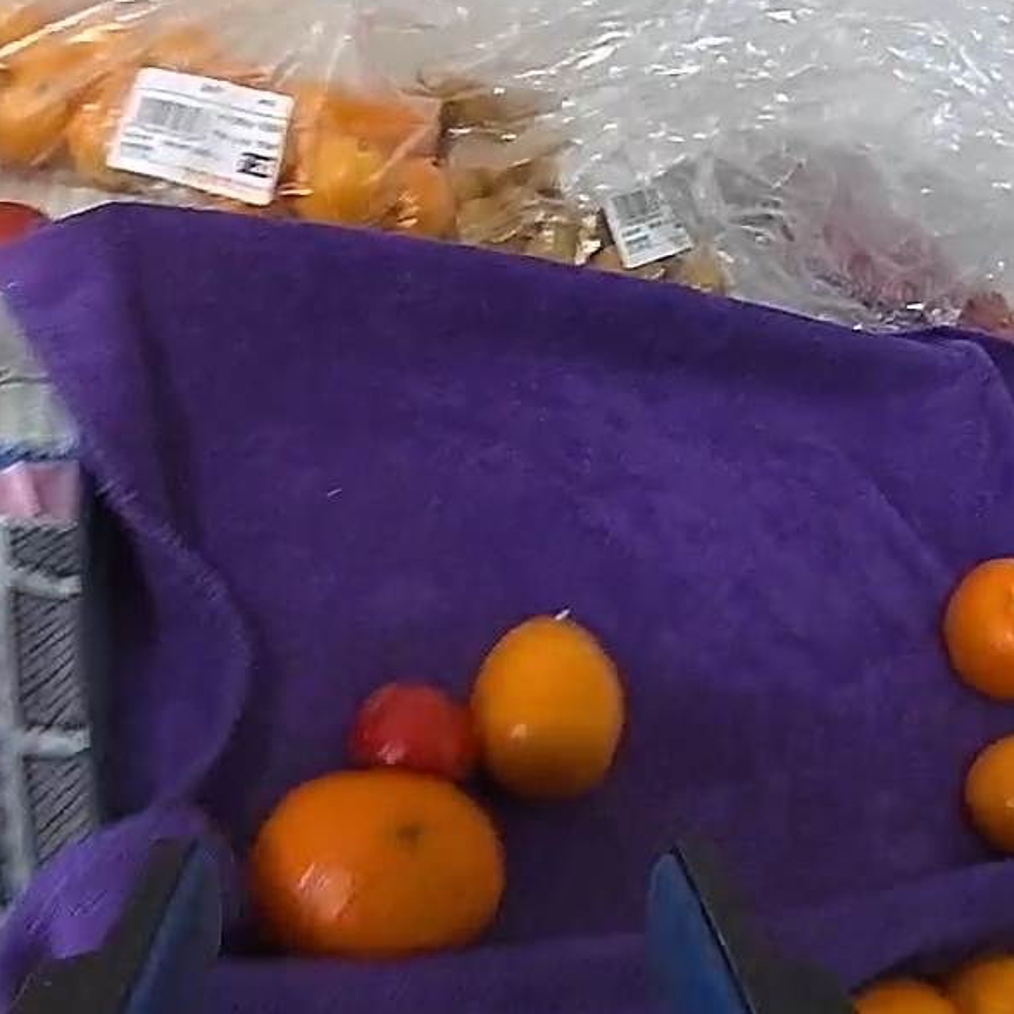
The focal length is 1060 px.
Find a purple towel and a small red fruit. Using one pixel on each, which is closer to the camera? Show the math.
Purple towel: at (361, 454), depth ≈ 26.8 cm
Small red fruit: at (409, 726), depth ≈ 19.5 cm
Compare the depths: 19.5 < 26.8
Answer: small red fruit
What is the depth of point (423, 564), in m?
0.251
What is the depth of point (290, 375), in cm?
27.0
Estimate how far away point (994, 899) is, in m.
0.204
